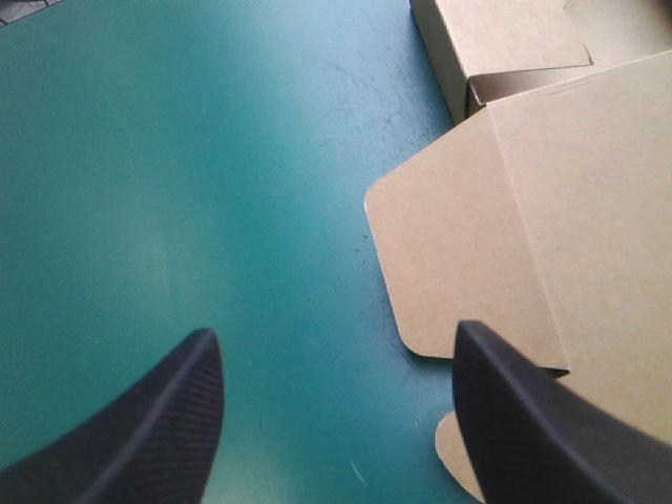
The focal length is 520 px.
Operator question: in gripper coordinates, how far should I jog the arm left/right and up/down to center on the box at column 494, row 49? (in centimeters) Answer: right: 11.1, then up: 5.8
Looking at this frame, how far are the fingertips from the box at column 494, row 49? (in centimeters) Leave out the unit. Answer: 29.9
